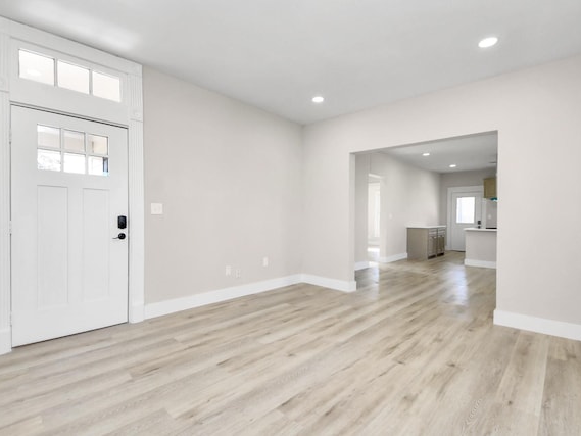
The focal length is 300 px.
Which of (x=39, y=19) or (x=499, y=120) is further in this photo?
(x=499, y=120)

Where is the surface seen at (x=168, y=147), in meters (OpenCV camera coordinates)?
(-1.45, -0.84, 3.60)

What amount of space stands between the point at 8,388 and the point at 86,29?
9.57 feet

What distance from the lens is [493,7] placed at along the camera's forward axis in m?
2.32

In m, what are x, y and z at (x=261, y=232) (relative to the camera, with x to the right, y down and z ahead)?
(-0.45, 0.22, 4.72)

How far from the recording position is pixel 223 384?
2.10 m

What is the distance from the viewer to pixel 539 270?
3.17m

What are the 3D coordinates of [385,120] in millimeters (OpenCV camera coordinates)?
(1367, -1396, 4338)

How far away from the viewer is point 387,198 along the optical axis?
7723 millimetres

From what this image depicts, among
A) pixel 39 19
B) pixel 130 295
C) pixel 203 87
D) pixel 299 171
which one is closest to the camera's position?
pixel 39 19

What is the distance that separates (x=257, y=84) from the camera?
378 centimetres

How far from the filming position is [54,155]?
9.32 ft

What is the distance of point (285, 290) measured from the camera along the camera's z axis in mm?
4793

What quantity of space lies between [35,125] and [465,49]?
4.07 meters

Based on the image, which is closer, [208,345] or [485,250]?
[208,345]

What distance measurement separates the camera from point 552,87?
10.2 ft

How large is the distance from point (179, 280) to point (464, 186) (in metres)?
9.96

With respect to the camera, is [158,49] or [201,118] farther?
[201,118]

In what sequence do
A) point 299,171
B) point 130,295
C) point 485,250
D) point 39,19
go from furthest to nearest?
point 485,250
point 299,171
point 130,295
point 39,19

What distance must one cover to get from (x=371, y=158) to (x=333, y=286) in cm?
347

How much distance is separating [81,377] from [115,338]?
2.31 ft

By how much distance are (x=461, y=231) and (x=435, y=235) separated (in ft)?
7.97

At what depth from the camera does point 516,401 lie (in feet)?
6.33
